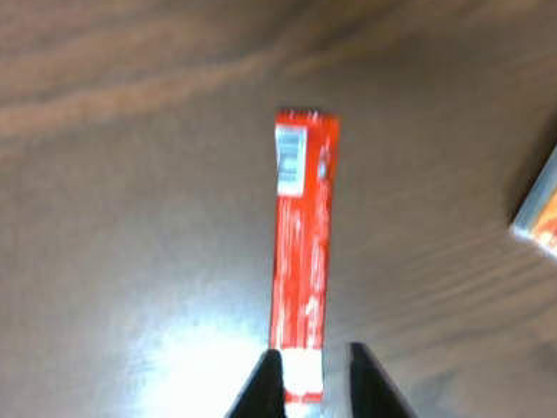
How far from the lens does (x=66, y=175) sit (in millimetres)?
246

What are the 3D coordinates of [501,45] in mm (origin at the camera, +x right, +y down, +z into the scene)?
(117, -86, 238)

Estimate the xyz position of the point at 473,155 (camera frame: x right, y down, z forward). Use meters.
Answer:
(0.104, -0.028, 0.244)

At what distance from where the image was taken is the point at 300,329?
0.248 m

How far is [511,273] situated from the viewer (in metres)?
0.250

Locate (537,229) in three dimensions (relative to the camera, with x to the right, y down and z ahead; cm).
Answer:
(12.8, 1.0, 22.1)

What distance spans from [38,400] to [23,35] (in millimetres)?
192

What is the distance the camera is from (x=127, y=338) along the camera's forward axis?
0.255 meters

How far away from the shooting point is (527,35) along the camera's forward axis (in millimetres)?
237

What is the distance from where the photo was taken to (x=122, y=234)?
24.9 cm

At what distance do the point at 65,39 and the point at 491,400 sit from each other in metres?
0.301

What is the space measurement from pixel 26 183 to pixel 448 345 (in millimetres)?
242

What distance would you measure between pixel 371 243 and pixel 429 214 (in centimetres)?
3.5

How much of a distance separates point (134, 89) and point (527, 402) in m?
0.277

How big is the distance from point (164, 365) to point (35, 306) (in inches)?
2.96

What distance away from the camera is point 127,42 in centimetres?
24.0

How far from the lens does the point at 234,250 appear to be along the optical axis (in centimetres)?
25.0

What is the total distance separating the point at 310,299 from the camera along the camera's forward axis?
24.7 centimetres
